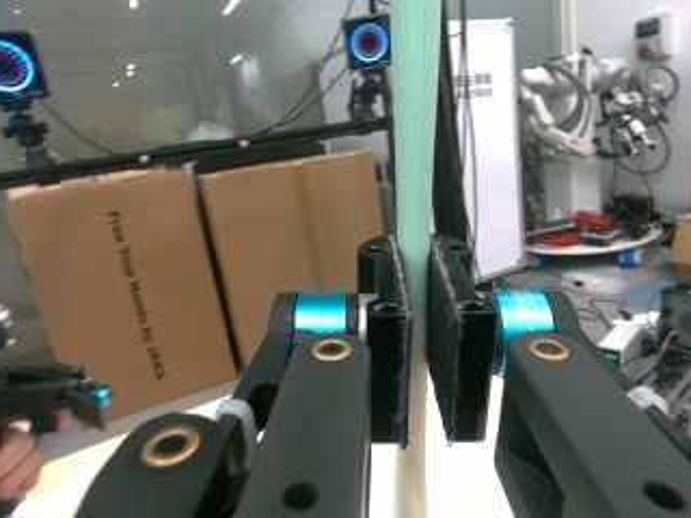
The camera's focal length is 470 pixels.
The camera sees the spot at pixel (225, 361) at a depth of 7 ft.
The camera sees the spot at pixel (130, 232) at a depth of 6 ft.
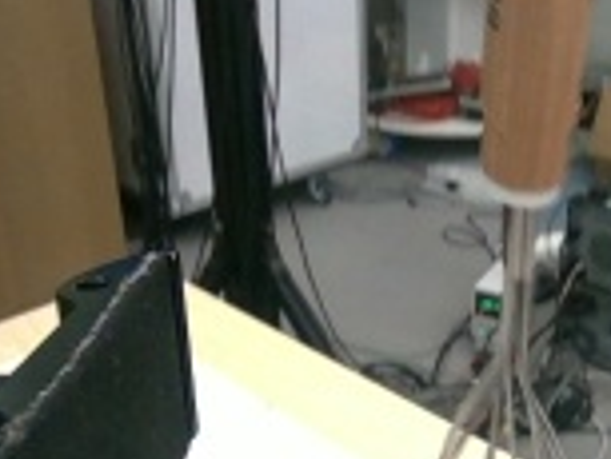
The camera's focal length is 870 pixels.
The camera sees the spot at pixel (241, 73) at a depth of 5 ft.
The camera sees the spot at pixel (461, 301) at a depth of 7 ft.
